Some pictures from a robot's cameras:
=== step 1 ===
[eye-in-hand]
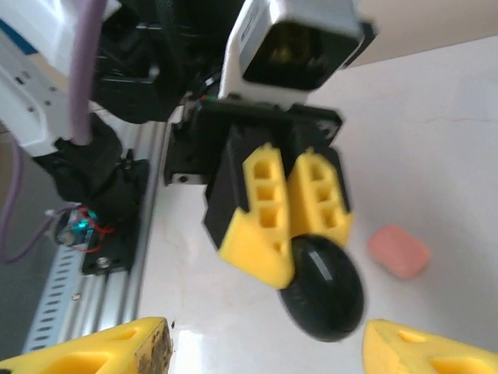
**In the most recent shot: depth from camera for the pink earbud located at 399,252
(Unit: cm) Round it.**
35cm.

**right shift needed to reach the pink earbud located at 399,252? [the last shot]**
Yes.

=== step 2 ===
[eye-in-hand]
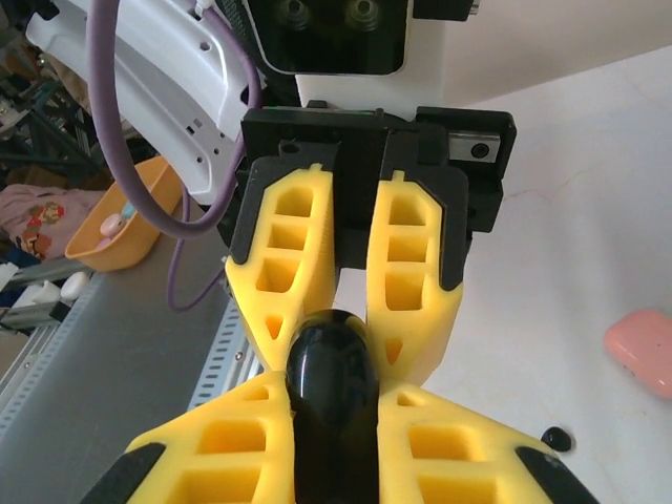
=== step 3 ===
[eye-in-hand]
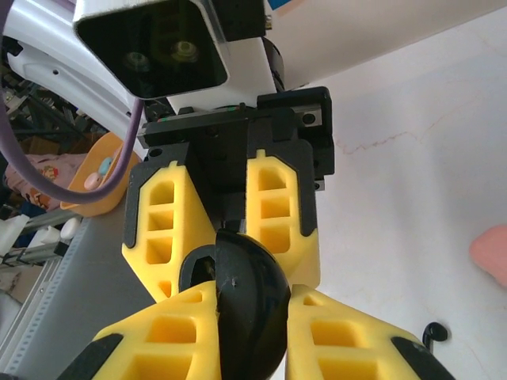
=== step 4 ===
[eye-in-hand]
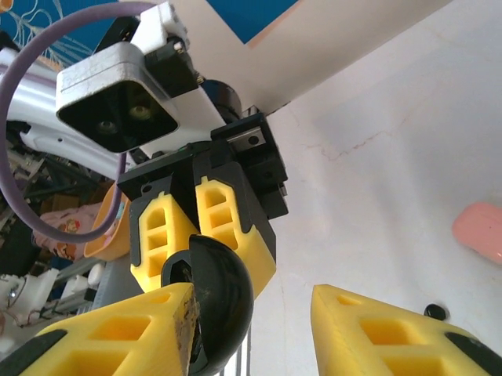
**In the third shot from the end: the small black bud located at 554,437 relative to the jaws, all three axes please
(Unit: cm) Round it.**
15cm right; 16cm down; 12cm forward.

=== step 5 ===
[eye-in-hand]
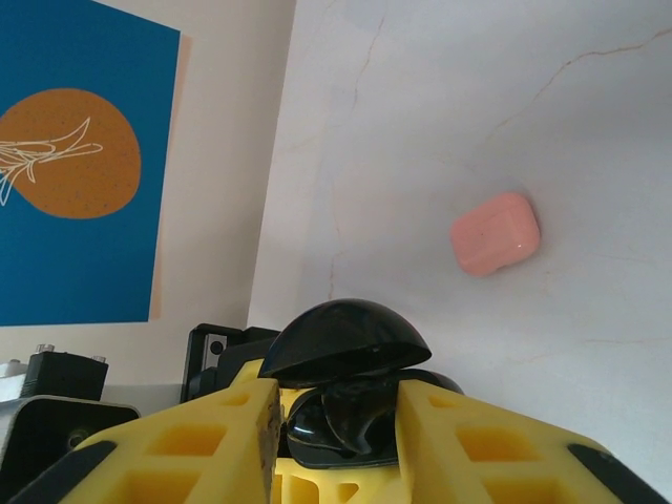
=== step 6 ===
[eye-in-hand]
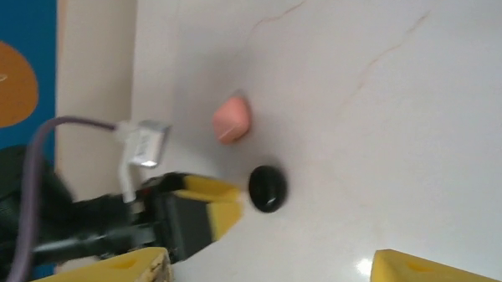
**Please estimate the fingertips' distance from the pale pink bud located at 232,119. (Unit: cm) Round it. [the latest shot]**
29cm.

